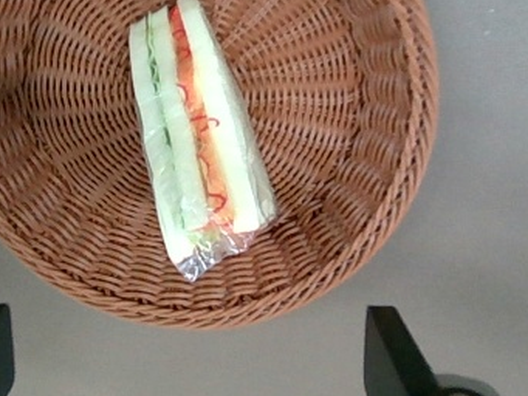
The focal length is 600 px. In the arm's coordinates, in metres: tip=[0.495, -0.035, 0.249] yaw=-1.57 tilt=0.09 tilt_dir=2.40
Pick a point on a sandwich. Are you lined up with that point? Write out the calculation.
Sandwich: at (195, 133)
Where the gripper would land: (229, 162)
Gap right in the image ≈ -0.018 m
Gap up in the image ≈ 0.011 m
Image right, in the arm's axes = (cos(yaw), sin(yaw)) = (cos(-1.57), sin(-1.57)) = (0.001, -1.000)
Image up, in the arm's axes = (-sin(yaw), cos(yaw)) = (1.000, 0.001)
Move = gap right × image right + gap up × image up = -0.018 × (0.001, -1.000) + 0.011 × (1.000, 0.001) = (0.011, 0.018) m
Goal = tip + move = (0.495, -0.035) + (0.011, 0.018) = (0.506, -0.017) m
Distance to move = √(0.011² + 0.018²) = 0.021 m
Lined up (within 0.02 m)? 0.021 ≥ 0.02, so no
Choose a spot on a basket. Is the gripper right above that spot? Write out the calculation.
Basket: at (358, 22)
Where the gripper would land: (229, 162)
Gap right in the image ≈ 0.073 m
Gap up in the image ≈ 0.063 m
Image right, in the arm's axes = (cos(yaw), sin(yaw)) = (cos(-1.57), sin(-1.57)) = (0.001, -1.000)
Image up, in the arm's axes = (-sin(yaw), cos(yaw)) = (1.000, 0.001)
Move = gap right × image right + gap up × image up = 0.073 × (0.001, -1.000) + 0.063 × (1.000, 0.001) = (0.063, -0.073) m
Goal = tip + move = (0.495, -0.035) + (0.063, -0.073) = (0.558, -0.108) m
Distance to move = √(0.063² + (-0.073)²) = 0.096 m
Lined up (within 0.02 m)? 0.096 ≥ 0.02, so no
